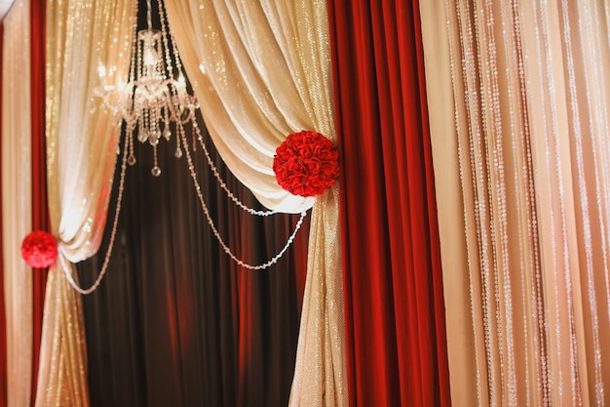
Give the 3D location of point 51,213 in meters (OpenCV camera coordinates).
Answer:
(-1.83, 0.07, 4.46)

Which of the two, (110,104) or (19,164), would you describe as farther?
(19,164)

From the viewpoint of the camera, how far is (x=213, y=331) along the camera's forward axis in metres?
4.04

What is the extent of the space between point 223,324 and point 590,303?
2476mm

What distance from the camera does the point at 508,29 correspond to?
7.06ft

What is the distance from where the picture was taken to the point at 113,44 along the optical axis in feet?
13.3

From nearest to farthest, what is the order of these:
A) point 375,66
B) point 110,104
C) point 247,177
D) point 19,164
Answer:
point 375,66
point 247,177
point 110,104
point 19,164

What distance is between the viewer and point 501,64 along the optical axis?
7.19ft

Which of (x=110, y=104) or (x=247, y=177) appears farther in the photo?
(x=110, y=104)

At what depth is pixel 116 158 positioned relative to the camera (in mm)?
4395

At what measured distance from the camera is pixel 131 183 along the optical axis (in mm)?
4570

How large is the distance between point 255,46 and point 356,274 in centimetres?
126

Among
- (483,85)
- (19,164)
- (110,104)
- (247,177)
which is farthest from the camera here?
(19,164)

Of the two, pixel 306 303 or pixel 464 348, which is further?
pixel 306 303

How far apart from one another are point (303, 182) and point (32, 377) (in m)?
2.97

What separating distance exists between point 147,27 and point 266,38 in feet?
5.33

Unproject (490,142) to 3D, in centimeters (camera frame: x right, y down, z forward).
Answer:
(66, -22, 222)

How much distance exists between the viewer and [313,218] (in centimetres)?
293

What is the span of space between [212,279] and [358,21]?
2000 mm

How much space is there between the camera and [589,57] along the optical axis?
198cm

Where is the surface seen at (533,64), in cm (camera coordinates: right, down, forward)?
(76, -46, 206)

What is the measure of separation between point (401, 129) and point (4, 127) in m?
3.64

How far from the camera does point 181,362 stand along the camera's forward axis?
427 cm
